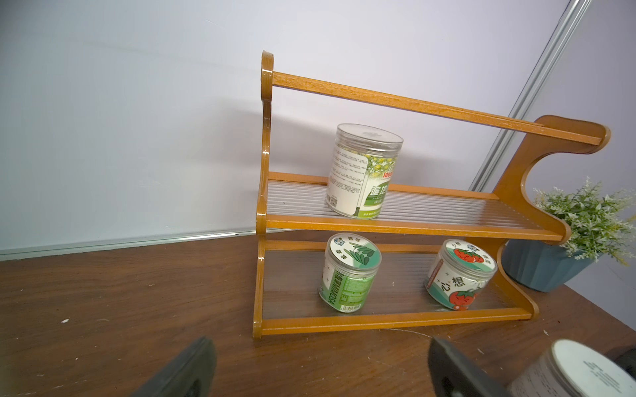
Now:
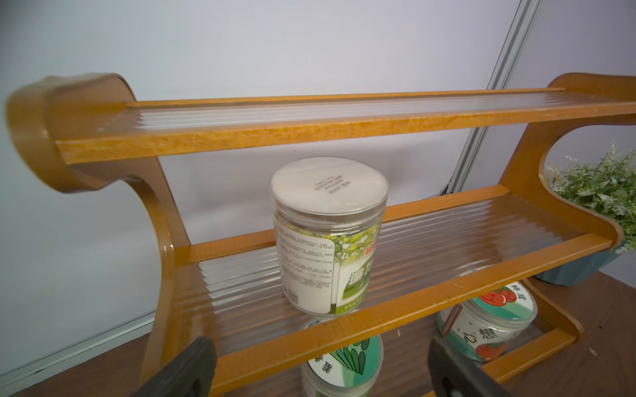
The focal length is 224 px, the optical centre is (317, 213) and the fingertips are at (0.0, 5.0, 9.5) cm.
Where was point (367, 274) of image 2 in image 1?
[382, 195]
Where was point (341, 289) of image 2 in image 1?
[364, 196]
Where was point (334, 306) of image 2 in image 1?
[358, 209]
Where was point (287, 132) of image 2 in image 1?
[358, 93]
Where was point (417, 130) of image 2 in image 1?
[423, 111]
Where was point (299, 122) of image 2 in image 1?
[365, 91]
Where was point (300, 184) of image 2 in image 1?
[355, 130]
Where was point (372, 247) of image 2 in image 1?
[388, 174]
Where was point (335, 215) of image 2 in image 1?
[372, 141]
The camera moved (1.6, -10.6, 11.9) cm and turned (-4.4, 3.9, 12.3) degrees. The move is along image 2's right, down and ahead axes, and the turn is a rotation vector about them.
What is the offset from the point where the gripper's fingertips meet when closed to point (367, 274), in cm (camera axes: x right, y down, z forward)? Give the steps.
Match in image 1: (382, 195)
Lens distortion: small
Without the rotation = (382, 195) rotated by (4.4, -3.9, -12.3) degrees = (359, 166)
Parallax in y = 166 - 274 = -108 px
Pixels from centre = 166 - 213 = -47 px
Depth = (focal length * move down - pixels from centre * move ahead) / parallax = (224 * (-10.6) - (-47) * 11.9) / (-108) = (-2374.4 - (-559.3)) / (-108) = -1815.1 / (-108) = 16.8 cm
Right of the camera ≈ 3.7 cm
Down from the camera ≈ 4.3 cm
Offset = (right, down, depth) - fingertips = (3.7, 4.3, 16.8) - (0.0, 5.0, 9.5) = (3.7, -0.7, 7.3) cm
Between the fingers? no
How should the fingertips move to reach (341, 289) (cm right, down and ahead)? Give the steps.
Match in image 1: (364, 196)
Lens distortion: small
Without the rotation = (364, 196) rotated by (4.4, -3.9, -12.3) degrees = (342, 171)
Parallax in y = 171 - 289 = -118 px
Pixels from centre = 171 - 213 = -42 px
Depth = (focal length * move down - pixels from centre * move ahead) / parallax = (224 * (-10.6) - (-42) * 11.9) / (-118) = (-2374.4 - (-499.8)) / (-118) = -1874.6 / (-118) = 15.9 cm
Right of the camera ≈ 1.6 cm
Down from the camera ≈ 5.0 cm
Offset = (right, down, depth) - fingertips = (1.6, 5.0, 15.9) - (0.0, 5.0, 9.5) = (1.6, 0.0, 6.4) cm
Between the fingers? no
